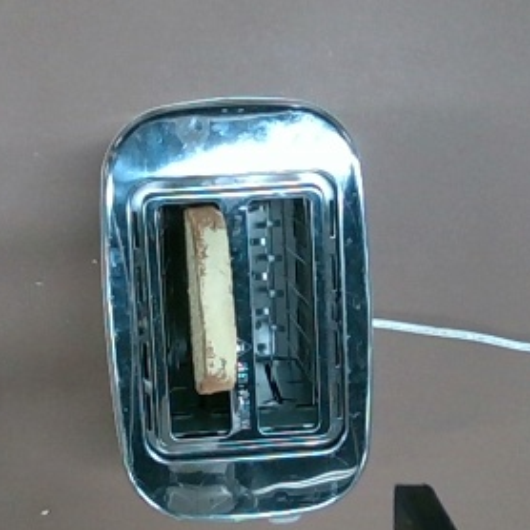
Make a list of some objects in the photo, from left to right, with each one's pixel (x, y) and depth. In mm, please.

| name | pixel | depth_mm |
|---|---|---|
| bread slice | [208, 248] | 402 |
| silver toaster | [235, 262] | 431 |

